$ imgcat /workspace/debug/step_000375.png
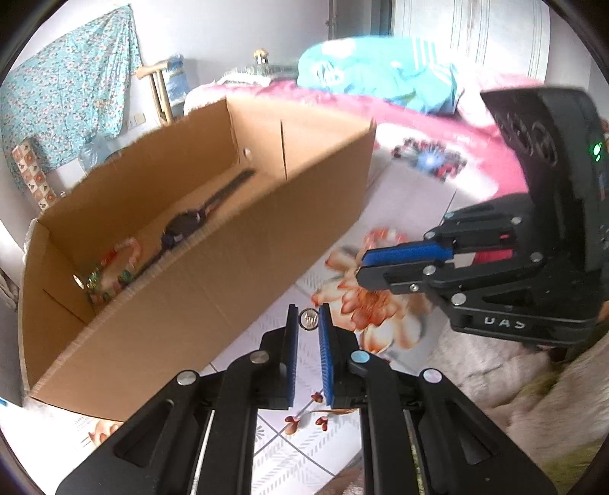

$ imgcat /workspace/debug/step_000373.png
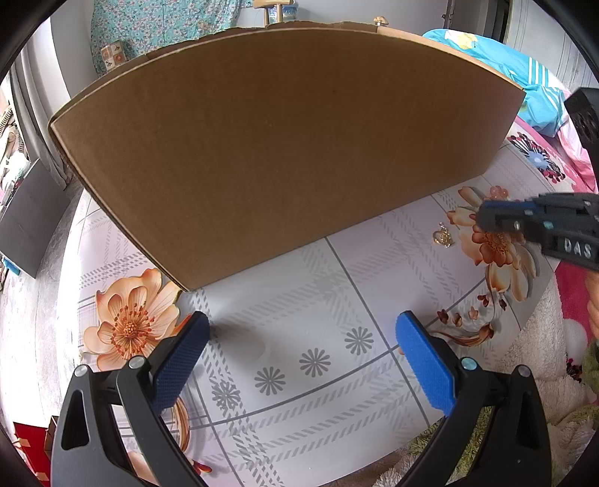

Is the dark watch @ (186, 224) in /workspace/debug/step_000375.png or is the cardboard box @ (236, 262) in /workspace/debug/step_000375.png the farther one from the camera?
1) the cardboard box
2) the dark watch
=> 2
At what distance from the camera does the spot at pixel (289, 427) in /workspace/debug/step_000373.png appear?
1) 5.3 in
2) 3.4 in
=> 2
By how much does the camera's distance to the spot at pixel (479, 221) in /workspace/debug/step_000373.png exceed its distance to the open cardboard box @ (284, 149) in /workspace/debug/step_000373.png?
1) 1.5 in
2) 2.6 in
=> 2
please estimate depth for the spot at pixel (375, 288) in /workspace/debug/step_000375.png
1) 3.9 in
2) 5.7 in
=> 2
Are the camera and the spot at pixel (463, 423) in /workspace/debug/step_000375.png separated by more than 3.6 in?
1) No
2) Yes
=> 1
